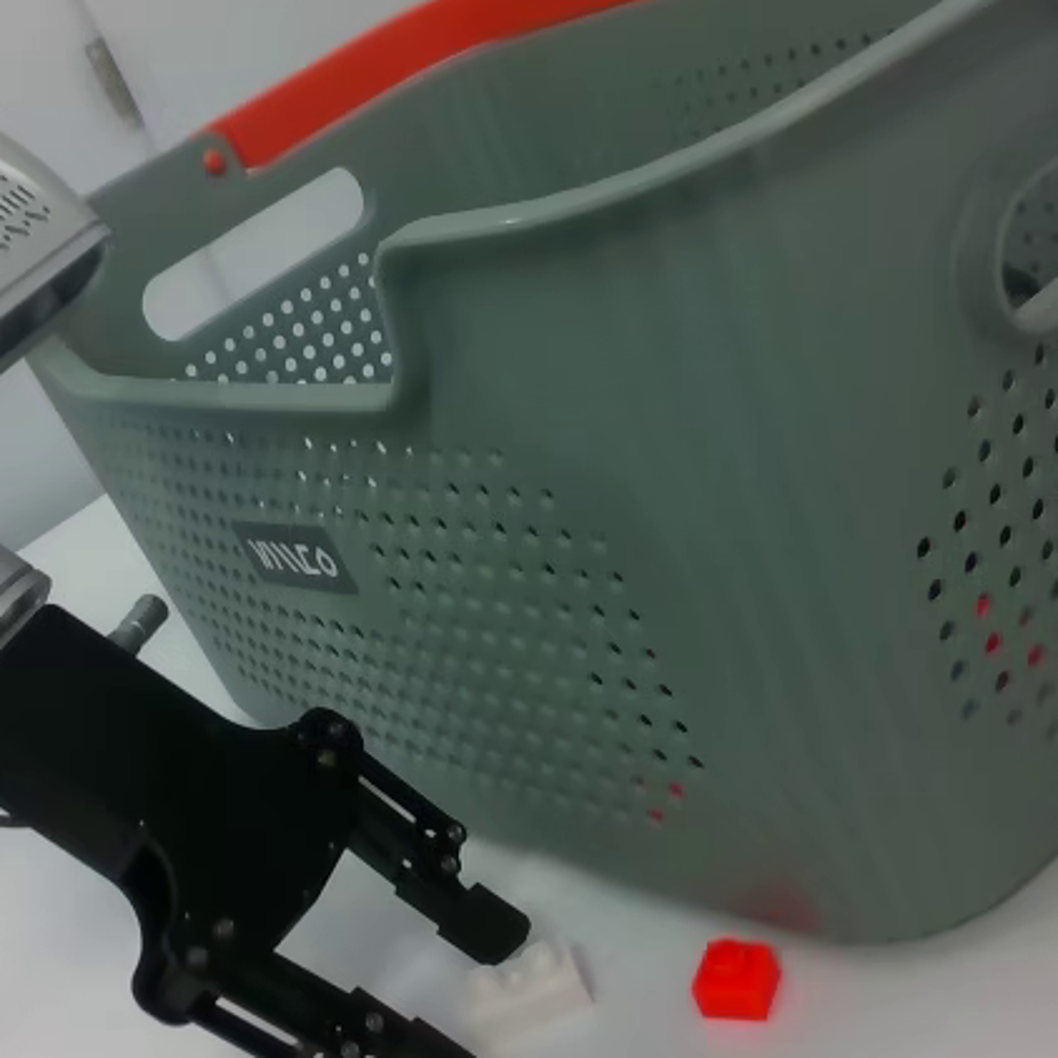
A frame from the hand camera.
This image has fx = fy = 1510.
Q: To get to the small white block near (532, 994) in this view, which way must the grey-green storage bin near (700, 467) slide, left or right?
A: left
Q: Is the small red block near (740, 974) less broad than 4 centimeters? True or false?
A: true
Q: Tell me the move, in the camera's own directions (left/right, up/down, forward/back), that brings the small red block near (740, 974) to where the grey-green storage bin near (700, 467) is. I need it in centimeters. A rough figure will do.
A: left: 2 centimeters, up: 11 centimeters, back: 7 centimeters
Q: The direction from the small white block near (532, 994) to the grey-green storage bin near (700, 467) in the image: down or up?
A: up
